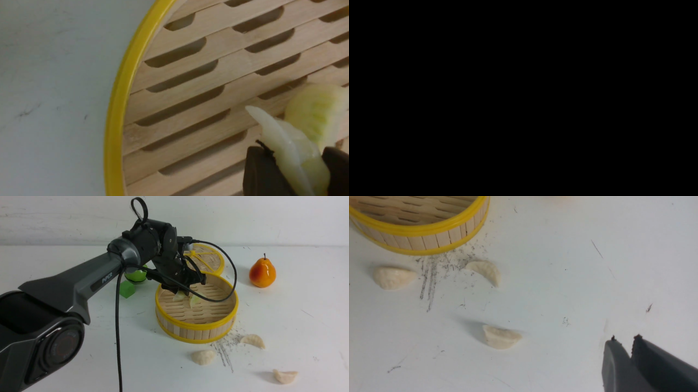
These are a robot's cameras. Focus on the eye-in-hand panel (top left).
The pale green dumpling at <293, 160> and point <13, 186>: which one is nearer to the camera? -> The pale green dumpling at <293, 160> is closer to the camera.
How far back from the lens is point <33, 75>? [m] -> Estimated at 0.18 m.
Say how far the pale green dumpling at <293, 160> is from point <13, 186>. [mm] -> Close to 153 mm.
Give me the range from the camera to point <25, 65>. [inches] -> Point <25, 65> sits about 7 in away.
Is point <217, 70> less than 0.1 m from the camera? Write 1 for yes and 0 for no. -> 0
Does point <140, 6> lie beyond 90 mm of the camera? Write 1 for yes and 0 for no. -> 1
